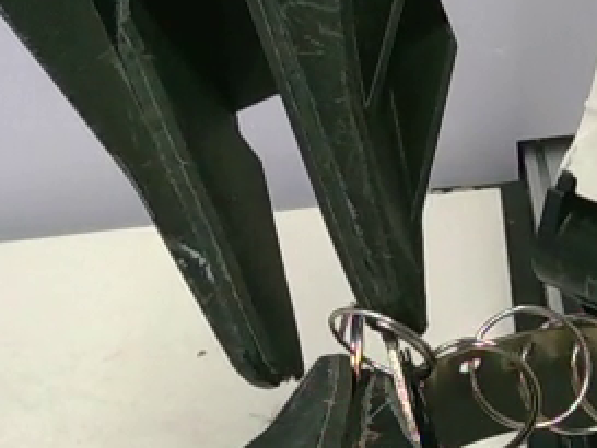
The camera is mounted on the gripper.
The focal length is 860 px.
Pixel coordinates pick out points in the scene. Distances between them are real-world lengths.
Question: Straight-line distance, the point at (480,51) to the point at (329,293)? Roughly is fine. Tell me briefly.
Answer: Looks like 0.26m.

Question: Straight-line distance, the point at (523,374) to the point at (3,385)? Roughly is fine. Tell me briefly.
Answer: Looks like 0.62m.

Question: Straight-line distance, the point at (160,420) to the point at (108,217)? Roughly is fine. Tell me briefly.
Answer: Looks like 0.34m.

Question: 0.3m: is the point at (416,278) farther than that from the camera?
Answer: No.

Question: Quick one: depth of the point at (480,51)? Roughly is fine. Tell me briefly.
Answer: 0.76m, roughly.

